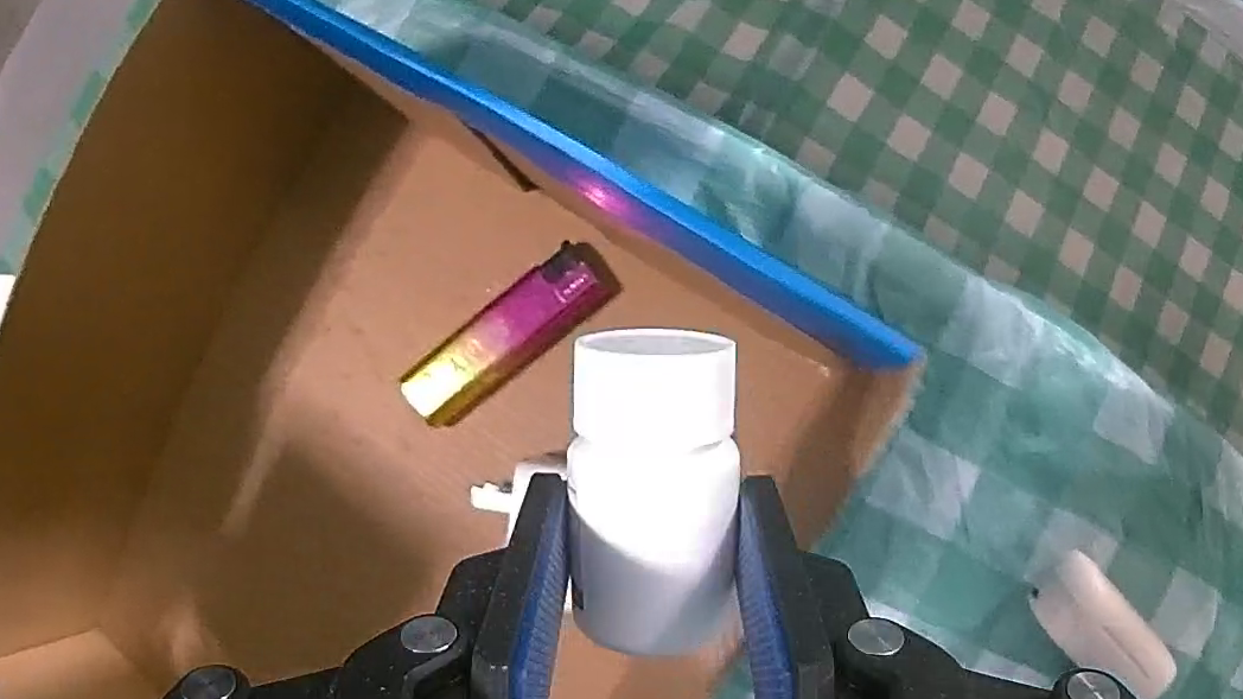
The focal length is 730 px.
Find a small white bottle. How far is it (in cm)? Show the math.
Pixel: (651, 455)
Edge pixels: (569, 491), (738, 491)
Span in the image = 738 - 569 = 169 px
Real span: about 2.6 cm
Depth = focal length * real span / span in the image = 730 * 2.6 / 169 = 11.2 cm
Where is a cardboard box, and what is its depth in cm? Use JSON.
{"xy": [203, 470], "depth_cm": 26.4}
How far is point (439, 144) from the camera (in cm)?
26.5
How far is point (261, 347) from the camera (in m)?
0.266
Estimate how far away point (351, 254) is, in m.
0.265
